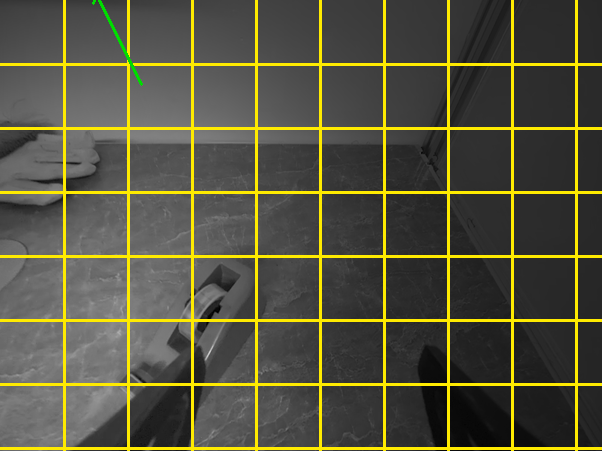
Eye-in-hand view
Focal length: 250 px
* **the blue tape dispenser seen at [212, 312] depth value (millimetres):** 201
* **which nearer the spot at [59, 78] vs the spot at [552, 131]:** spot at [552, 131]
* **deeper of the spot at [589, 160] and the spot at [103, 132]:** spot at [103, 132]
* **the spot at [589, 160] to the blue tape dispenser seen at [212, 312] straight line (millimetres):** 379
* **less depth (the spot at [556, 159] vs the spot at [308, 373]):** spot at [308, 373]
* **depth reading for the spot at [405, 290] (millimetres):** 272
